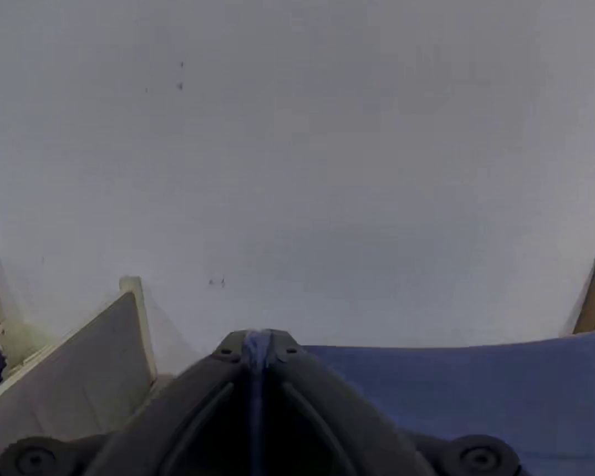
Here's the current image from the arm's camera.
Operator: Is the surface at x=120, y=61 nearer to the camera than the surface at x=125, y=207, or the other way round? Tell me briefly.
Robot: The surface at x=120, y=61 is the nearer one.
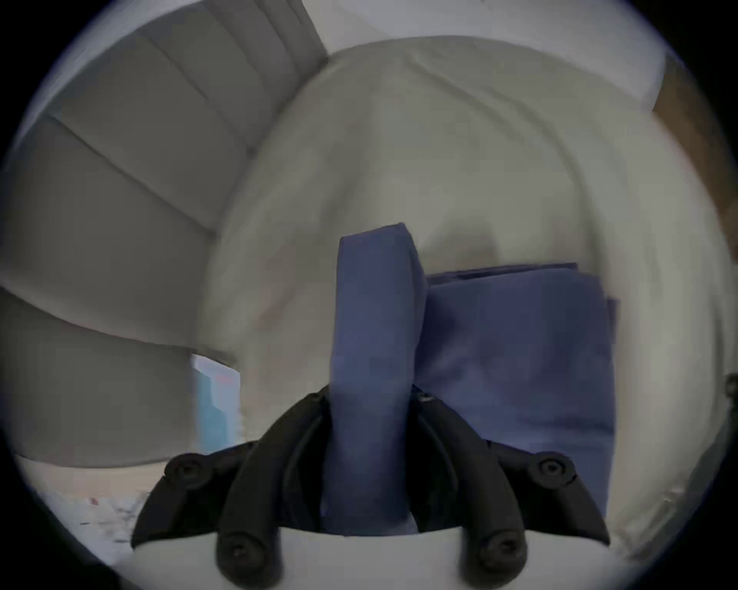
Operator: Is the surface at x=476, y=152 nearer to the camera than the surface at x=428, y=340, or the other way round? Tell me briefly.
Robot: The surface at x=428, y=340 is the nearer one.
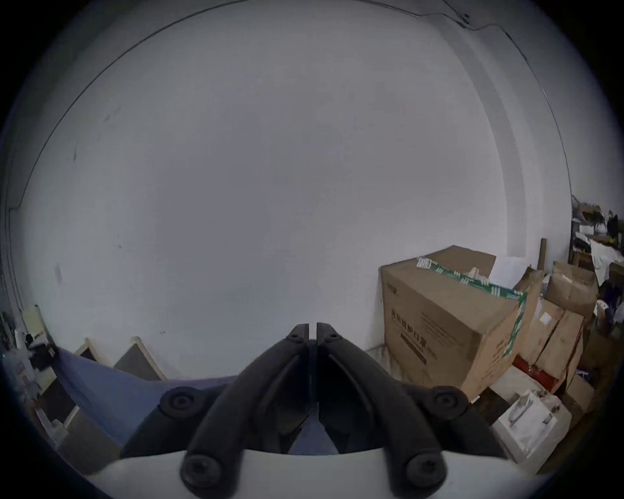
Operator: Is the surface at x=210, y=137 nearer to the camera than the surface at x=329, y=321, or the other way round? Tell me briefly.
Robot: The surface at x=210, y=137 is the nearer one.
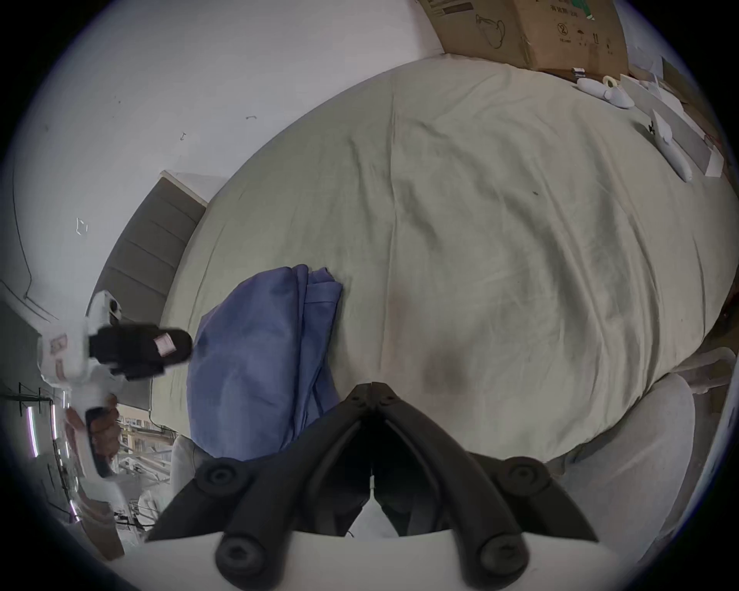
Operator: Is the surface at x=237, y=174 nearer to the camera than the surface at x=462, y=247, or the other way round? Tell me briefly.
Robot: The surface at x=462, y=247 is the nearer one.
